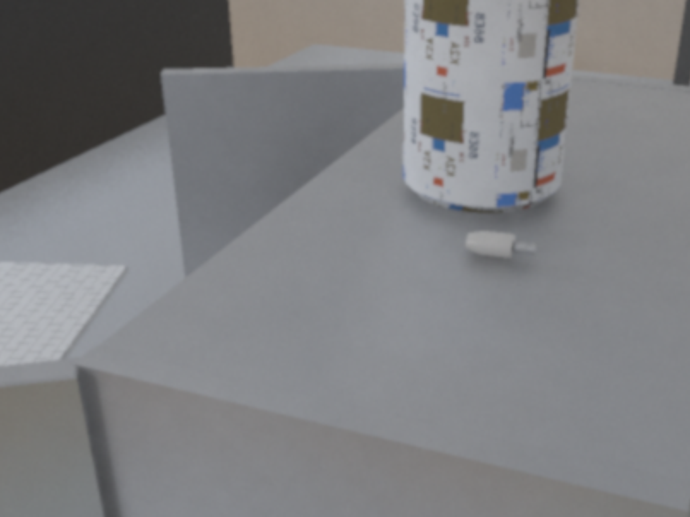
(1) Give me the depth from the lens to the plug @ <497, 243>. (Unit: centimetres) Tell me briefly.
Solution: 40.7 cm or so.
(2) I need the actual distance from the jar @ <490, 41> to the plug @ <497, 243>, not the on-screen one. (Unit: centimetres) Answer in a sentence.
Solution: It's about 9.5 cm.
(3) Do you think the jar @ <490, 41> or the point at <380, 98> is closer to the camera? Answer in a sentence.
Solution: The jar @ <490, 41> is in front.
